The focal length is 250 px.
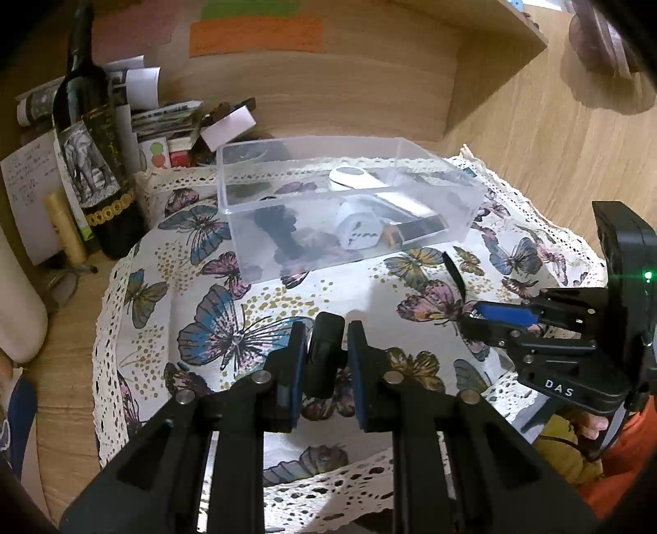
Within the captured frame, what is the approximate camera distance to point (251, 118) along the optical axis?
287 millimetres

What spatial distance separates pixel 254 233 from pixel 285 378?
0.11 metres

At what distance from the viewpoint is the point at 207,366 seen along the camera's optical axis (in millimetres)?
141

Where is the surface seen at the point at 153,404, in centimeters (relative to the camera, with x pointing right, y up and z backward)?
(-10.6, -8.5, -10.8)

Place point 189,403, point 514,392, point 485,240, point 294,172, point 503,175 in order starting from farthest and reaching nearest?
point 503,175 > point 294,172 > point 485,240 > point 514,392 > point 189,403

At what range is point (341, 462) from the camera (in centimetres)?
10.5

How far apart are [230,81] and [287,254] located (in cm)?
31.3

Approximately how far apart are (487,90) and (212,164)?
51.9 cm

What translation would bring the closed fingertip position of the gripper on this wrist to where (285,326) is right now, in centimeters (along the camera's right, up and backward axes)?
(-3.0, -0.8, -4.1)

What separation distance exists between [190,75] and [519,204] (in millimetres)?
597

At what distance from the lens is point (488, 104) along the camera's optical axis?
0.35 meters

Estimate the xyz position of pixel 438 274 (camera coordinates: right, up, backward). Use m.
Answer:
(0.107, -0.009, -0.228)

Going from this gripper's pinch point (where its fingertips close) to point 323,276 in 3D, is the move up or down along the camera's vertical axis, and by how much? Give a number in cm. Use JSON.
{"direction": "up", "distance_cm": 2.6}

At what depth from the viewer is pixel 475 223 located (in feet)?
1.02

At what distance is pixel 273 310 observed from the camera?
0.18 metres

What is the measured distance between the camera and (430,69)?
1.209 feet

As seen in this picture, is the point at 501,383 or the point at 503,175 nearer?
the point at 501,383

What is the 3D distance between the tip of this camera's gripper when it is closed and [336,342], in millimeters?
15

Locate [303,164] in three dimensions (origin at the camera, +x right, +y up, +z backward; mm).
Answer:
(-33, 136, -321)

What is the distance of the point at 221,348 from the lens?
152 mm

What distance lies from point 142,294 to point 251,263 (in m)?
0.11

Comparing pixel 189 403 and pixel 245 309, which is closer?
pixel 189 403

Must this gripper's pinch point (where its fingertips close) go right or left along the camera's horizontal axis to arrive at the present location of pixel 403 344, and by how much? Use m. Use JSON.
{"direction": "right", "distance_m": 0.054}

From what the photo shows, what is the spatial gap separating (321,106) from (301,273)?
325 mm

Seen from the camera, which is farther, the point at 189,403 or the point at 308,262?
the point at 308,262

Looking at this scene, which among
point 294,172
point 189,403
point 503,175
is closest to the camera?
point 189,403

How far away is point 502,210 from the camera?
0.36 m
